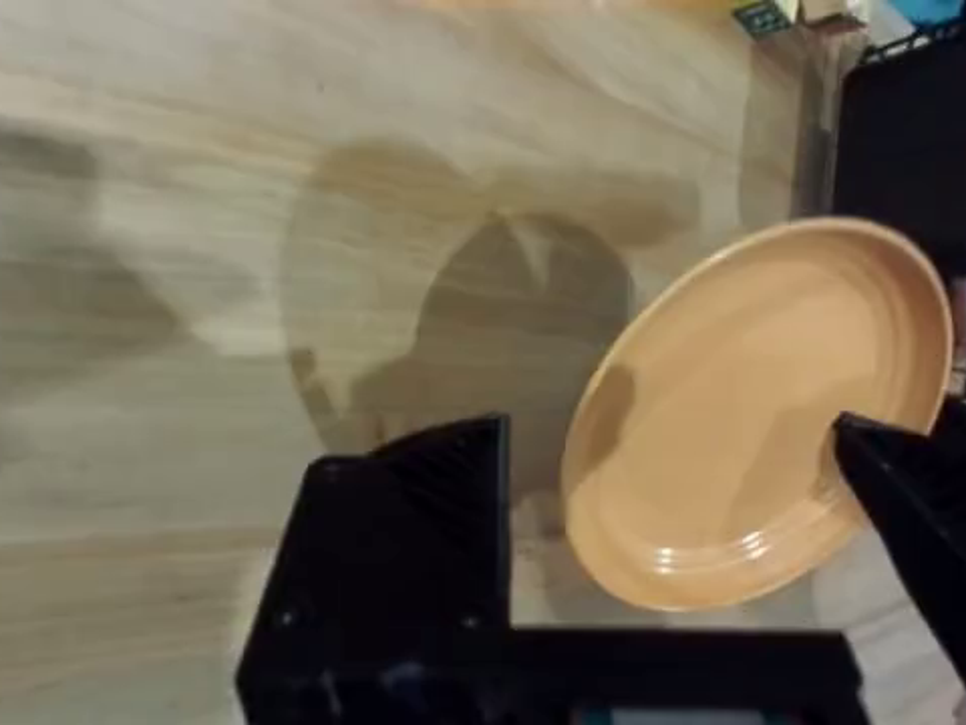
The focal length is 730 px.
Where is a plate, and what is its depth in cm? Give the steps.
Position in the image: (759, 413)
Opposite edges: (619, 597), (886, 226)
Apparent size = √((886 - 619)² + (597 - 226)²) = 457 px
Physical size ≈ 17.0 cm
Depth = focal length × physical size / apparent size = 730 × 17.0 / 457 = 27.2 cm
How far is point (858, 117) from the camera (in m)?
0.503
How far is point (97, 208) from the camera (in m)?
0.252
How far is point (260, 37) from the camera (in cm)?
28.3
